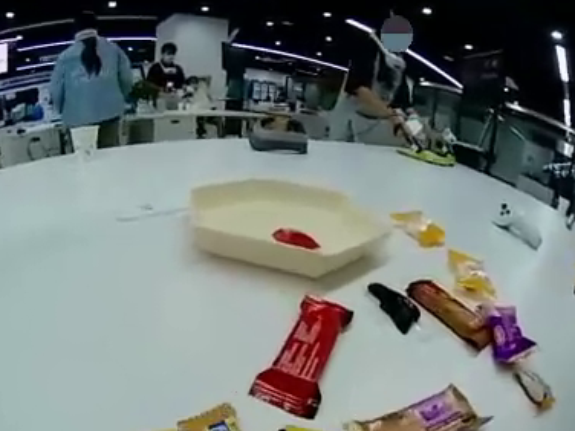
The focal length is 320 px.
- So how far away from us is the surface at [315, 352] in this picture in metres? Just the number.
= 0.168
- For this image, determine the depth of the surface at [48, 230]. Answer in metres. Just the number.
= 0.297
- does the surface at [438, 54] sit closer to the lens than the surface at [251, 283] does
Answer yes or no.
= no
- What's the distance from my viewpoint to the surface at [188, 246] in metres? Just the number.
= 0.296
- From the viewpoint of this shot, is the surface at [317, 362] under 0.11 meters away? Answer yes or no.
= no
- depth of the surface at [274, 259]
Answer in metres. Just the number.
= 0.255
